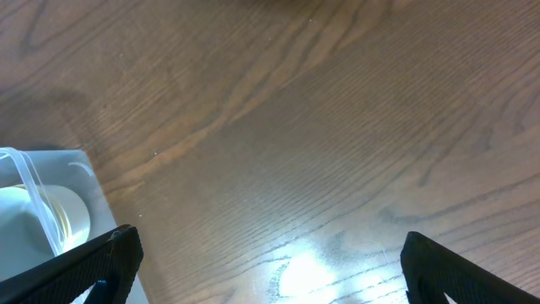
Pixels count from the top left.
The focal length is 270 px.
Question: Guess how far the spot at pixel (189, 123) is from the lens. Roughly is fine.
Answer: 34 centimeters

Question: In this image, is the spot at pixel (48, 57) over 80 centimeters away from the camera?
Answer: no

Question: Estimate the distance from the camera to the spot at pixel (62, 51). Roughly is fine.
Answer: 36 centimeters

Question: distance the spot at pixel (84, 13) and the spot at pixel (189, 123)
Roughly is fine.
Answer: 20 centimeters

Question: Determine whether the spot at pixel (261, 37) is located at a distance greater than 60 centimeters from the camera.
Answer: no

